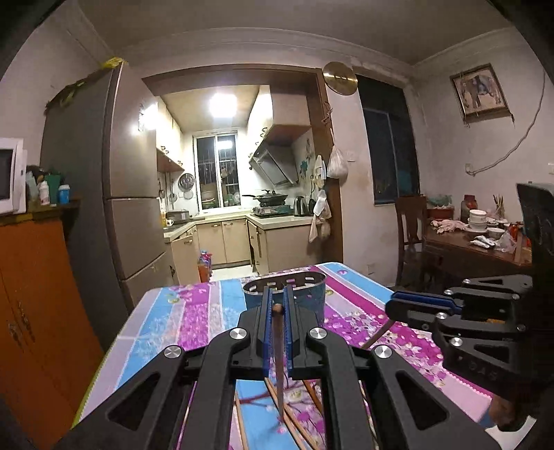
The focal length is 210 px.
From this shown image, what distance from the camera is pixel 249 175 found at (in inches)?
140.20

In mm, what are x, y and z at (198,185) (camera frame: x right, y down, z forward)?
(-1339, -865, 3453)

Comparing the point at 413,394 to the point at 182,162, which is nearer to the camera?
the point at 413,394

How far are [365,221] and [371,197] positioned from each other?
0.22 metres

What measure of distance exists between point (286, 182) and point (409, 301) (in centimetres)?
253.9

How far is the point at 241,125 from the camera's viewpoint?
10.750ft

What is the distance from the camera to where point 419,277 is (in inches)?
60.59

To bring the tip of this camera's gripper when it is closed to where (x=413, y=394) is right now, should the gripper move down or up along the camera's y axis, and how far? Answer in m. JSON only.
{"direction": "down", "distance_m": 0.018}

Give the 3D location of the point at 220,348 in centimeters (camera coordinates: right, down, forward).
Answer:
(-2.1, 4.3, 7.1)

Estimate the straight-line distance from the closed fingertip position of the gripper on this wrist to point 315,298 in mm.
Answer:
248

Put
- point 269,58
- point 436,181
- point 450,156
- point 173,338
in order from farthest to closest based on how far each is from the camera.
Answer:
point 436,181
point 450,156
point 269,58
point 173,338

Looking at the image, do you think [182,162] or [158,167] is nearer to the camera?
[158,167]

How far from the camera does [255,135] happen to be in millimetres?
2504

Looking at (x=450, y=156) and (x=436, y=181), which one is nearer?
(x=450, y=156)

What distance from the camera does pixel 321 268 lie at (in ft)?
2.66

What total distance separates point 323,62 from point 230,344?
2.11 m

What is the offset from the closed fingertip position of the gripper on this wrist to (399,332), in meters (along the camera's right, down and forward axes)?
(0.263, 0.172, 0.234)

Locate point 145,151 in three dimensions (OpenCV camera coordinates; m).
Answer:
(-0.744, -0.484, 0.986)

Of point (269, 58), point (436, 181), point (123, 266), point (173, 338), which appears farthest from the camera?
point (436, 181)

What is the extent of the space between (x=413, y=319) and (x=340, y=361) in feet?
0.28

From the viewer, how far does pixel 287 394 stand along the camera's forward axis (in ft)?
0.87

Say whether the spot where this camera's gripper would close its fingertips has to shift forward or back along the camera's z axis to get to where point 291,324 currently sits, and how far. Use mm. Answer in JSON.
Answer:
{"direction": "back", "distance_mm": 42}

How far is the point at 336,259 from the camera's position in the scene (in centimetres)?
176.1

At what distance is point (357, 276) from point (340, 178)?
1.09 m

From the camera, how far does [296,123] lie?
1722 millimetres

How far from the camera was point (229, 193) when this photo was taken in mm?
3654

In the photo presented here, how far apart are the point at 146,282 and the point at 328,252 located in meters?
1.45
